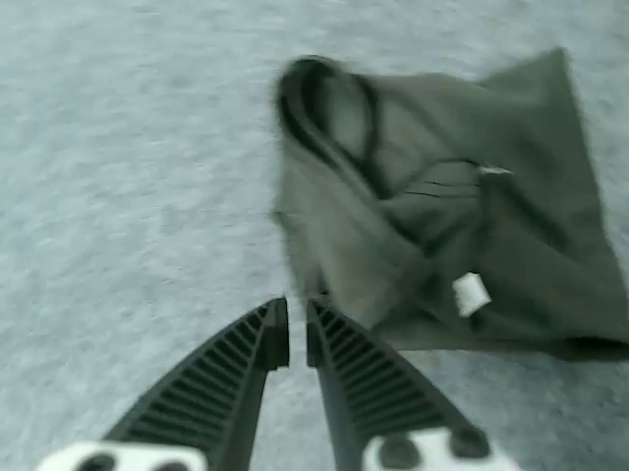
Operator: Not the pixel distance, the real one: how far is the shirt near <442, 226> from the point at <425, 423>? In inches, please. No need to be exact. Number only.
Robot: 6
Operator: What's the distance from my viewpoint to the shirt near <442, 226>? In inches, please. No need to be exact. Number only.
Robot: 9
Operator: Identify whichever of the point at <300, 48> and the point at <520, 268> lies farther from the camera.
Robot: point at <300, 48>
